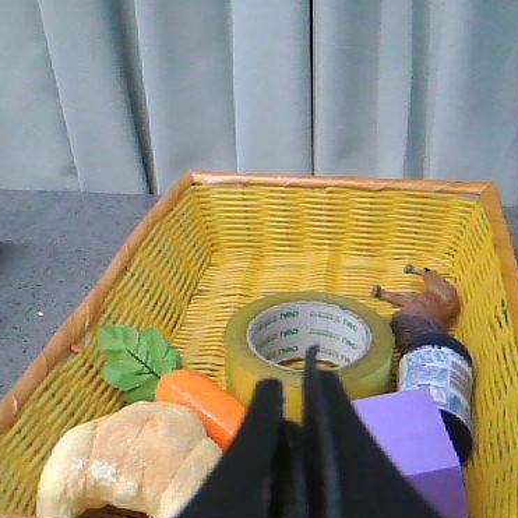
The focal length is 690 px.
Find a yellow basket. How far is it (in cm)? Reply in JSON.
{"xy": [229, 239], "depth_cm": 63.7}
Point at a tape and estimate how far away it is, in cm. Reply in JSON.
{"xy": [270, 334], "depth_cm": 47.7}
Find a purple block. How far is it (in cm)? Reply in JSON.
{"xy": [404, 420], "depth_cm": 35.3}
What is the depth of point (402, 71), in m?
0.692
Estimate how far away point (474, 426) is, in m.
0.420
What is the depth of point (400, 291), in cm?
57.0
